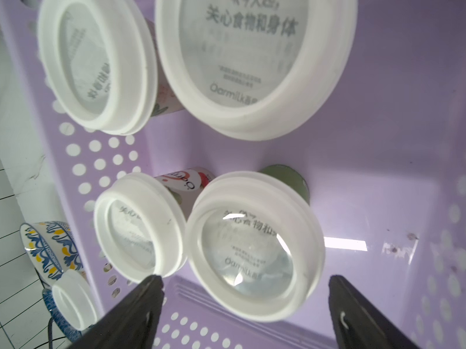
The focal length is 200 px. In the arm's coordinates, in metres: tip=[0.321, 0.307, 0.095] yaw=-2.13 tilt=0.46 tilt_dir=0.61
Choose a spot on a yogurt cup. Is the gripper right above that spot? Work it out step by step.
Yogurt cup: pixel (254, 247)
Going straight down, the gripper lands at: (253, 272)
Error right in the image ≈ -0.001 m
Error up in the image ≈ 0.013 m
Image right, in the arm's axes = (cos(yaw), sin(yaw)) = (cos(-2.13), sin(-2.13)) = (-0.531, -0.848)
Image up, in the arm's axes = (-sin(yaw), cos(yaw)) = (0.848, -0.531)
Move = error right * image right + error up * image up = -0.001 * (-0.531, -0.848) + 0.013 * (0.848, -0.531) = (0.012, -0.006) m
Target = tip + move = (0.321, 0.307) + (0.012, -0.006) = (0.333, 0.301) m
Distance to move = sqrt(0.012^2 + (-0.006)^2) = 0.013 m
Lined up (within 0.02 m)? 0.013 < 0.02, so yes
